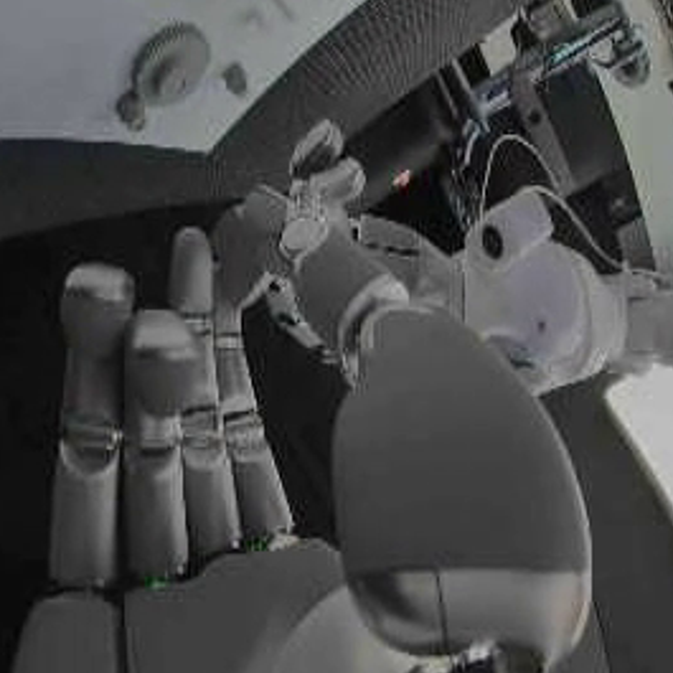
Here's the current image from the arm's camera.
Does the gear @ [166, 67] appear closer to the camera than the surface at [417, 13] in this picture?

Yes.

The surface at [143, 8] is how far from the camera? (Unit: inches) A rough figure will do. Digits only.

6

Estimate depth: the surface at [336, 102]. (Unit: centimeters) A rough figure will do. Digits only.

48

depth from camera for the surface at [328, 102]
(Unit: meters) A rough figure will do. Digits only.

0.46

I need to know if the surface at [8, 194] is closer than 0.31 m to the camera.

Yes.

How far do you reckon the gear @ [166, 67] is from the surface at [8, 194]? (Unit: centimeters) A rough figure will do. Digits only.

14

